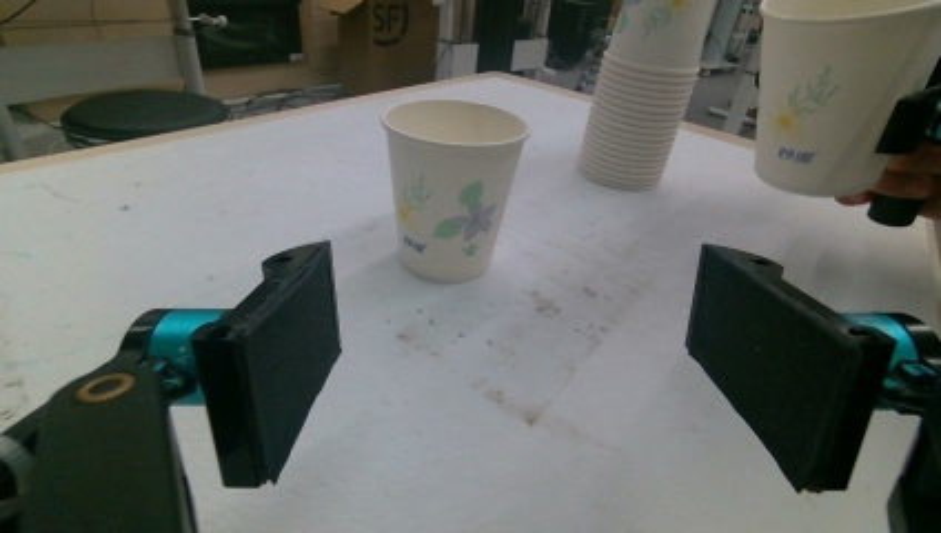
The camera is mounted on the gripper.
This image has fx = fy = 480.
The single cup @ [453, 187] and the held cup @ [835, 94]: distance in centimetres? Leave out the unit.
16.7

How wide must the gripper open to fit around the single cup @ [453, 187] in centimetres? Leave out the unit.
5.8

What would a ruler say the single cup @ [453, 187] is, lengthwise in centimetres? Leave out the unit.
10.0

